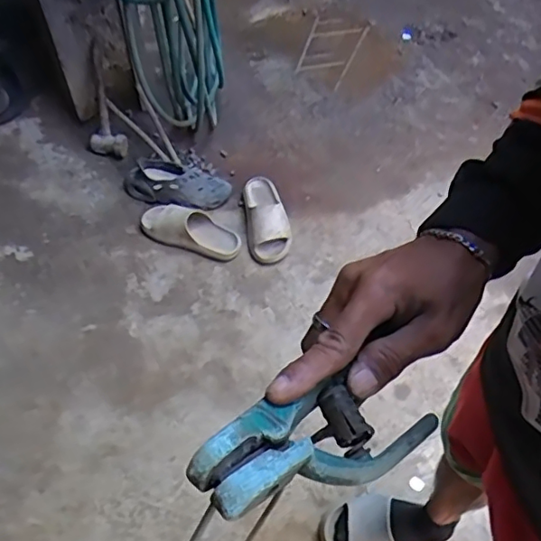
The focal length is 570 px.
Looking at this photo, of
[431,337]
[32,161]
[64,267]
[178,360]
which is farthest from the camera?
[32,161]

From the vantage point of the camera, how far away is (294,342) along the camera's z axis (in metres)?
1.43

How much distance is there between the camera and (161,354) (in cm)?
143.6

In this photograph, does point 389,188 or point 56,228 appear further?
point 389,188

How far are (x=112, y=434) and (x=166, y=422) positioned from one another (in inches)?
4.97

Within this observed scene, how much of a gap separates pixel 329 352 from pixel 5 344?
134.2cm

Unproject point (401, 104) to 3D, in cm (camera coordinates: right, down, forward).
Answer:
(48.5, -61.5, 209.7)

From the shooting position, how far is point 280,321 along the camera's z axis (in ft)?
4.96

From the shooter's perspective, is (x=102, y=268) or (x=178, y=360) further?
(x=102, y=268)

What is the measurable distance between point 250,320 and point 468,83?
135.8cm

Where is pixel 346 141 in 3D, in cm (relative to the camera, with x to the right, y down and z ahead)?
(26.5, -45.0, 197.6)

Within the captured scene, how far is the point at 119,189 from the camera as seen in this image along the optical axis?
1.77 meters

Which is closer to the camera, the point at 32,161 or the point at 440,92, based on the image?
the point at 32,161

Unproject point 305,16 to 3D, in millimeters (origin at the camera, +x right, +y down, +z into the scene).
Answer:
(160, -1148, 2579)

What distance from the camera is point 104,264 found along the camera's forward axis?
5.230 feet

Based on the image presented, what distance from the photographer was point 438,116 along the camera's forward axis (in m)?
2.05

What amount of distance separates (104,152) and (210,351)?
81.0 centimetres

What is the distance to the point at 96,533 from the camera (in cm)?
119.5

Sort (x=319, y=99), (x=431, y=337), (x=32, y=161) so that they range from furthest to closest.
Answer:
1. (x=319, y=99)
2. (x=32, y=161)
3. (x=431, y=337)

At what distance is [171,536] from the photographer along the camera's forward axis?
1.19 metres

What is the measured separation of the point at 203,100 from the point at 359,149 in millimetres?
575

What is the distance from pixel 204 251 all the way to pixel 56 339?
46.0 centimetres

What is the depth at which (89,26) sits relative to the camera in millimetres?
1721
